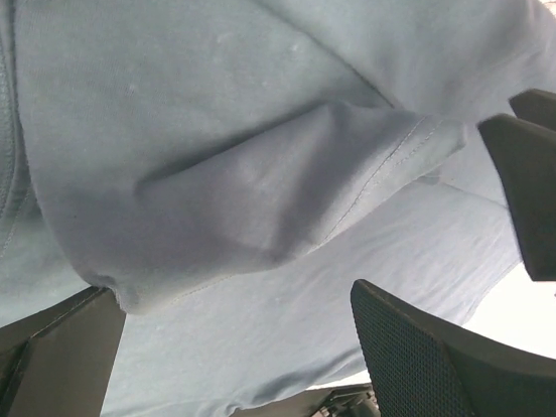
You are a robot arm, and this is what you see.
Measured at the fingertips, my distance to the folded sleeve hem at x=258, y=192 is 38 millimeters.
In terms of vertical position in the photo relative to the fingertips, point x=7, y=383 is further down.
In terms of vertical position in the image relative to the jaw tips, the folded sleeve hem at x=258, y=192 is further up.
